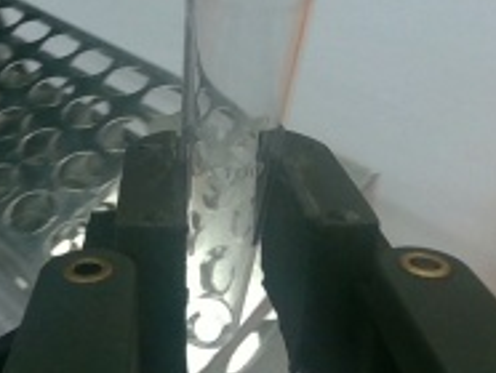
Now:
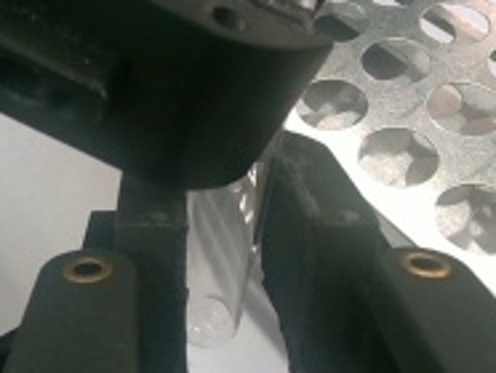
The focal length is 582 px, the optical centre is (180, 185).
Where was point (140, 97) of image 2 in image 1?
moved
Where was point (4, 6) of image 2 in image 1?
moved
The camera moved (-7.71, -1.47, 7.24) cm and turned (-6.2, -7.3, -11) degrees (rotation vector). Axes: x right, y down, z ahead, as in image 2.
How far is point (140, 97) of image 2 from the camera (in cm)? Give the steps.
Match in image 1: it moved, so can't triangulate
Depth by eye ≈ 6.9 cm
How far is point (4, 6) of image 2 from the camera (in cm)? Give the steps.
Match in image 1: it moved, so can't triangulate
Depth by eye ≈ 7.0 cm
